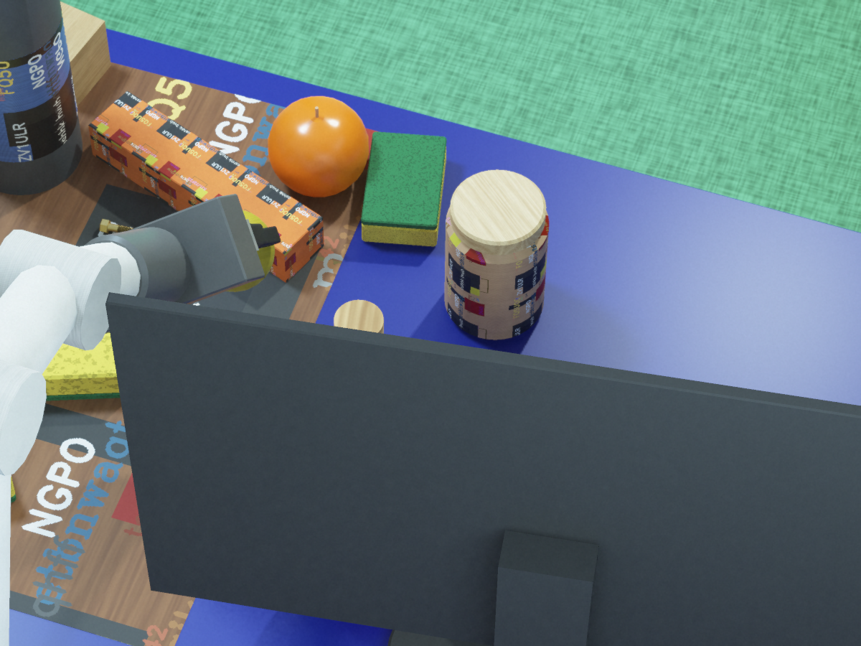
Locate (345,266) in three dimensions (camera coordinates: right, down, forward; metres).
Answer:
(-0.064, -0.042, 2.006)

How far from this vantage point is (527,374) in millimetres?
1417

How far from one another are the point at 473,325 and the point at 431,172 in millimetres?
139

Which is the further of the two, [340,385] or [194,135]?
[194,135]

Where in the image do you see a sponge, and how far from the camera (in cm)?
(404, 189), 201.4 cm

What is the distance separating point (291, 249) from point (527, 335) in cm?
18.5

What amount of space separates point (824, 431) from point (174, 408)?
366 mm

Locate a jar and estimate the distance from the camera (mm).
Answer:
[496,255], 1884 mm

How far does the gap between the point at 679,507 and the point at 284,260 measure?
0.557 metres

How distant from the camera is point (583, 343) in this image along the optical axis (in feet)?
6.450

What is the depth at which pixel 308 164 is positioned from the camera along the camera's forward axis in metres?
1.993

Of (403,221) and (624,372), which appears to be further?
(403,221)

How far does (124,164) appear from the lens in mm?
2041

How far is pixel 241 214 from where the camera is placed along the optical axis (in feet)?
5.640

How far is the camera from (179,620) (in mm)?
1829

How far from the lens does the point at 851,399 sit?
1939mm

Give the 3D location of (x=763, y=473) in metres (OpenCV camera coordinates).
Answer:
(0.181, 0.082, 1.453)

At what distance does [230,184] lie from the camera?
2.003 m

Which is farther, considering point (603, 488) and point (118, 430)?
point (118, 430)
